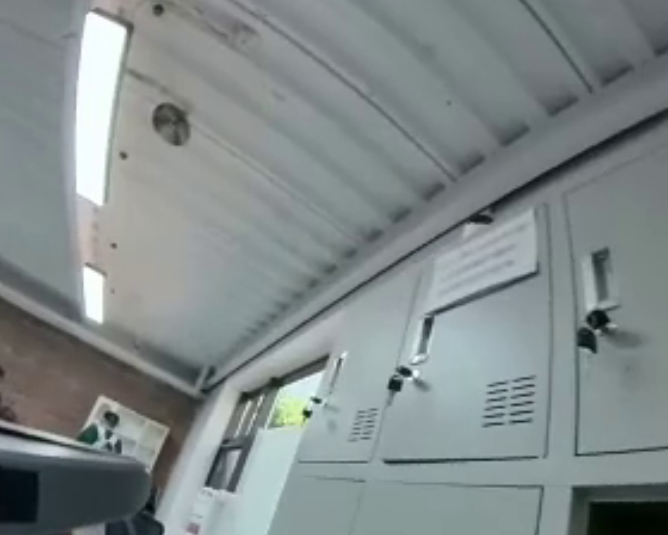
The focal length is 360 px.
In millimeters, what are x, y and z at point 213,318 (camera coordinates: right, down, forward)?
(-1201, 470, 3509)

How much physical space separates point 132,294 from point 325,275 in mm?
2312

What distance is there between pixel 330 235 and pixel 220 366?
111.16 inches

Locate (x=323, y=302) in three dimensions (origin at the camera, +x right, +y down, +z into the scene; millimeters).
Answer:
(-74, 231, 2470)

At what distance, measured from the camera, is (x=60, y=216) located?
2.776m

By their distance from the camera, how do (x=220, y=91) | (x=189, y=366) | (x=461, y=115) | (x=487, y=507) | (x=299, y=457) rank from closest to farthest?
(x=487, y=507) → (x=299, y=457) → (x=461, y=115) → (x=220, y=91) → (x=189, y=366)

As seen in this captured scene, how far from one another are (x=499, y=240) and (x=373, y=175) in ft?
4.547

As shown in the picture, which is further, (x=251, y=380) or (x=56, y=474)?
(x=251, y=380)

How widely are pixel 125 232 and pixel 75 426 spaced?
253.1cm

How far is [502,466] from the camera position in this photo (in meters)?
0.314

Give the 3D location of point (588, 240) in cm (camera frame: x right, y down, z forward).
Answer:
(32.8, -5.5, 42.4)

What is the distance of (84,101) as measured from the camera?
152.8 cm

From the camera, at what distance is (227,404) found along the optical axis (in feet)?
12.672

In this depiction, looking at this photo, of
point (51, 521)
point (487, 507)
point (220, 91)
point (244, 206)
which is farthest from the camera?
point (244, 206)

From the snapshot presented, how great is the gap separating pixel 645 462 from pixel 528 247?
360mm

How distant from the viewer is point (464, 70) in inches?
55.36

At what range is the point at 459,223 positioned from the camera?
1.691 m

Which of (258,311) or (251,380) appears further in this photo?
(251,380)

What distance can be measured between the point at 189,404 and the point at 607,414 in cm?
479.5

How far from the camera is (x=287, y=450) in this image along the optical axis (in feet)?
8.031

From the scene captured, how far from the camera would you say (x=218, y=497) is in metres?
1.418

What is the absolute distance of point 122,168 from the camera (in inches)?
91.59
